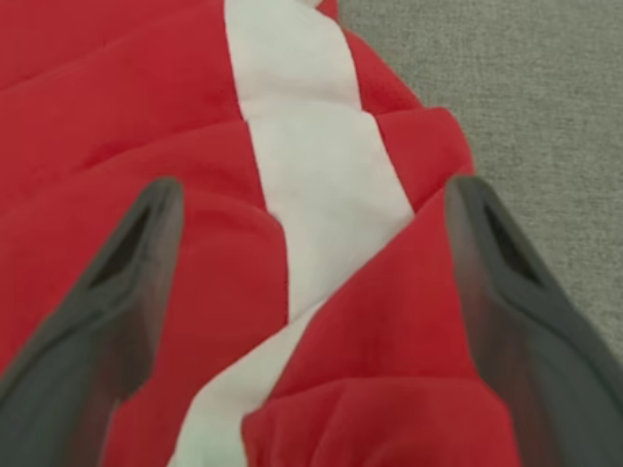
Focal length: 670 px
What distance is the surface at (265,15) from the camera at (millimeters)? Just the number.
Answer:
184
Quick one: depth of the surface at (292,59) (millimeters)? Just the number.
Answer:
178
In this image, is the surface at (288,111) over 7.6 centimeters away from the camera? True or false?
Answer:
true
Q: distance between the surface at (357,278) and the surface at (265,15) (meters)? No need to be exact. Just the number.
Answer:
0.08
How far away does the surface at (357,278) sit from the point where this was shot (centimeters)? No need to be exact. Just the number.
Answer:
15
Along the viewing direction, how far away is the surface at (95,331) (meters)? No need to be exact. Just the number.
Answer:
0.08
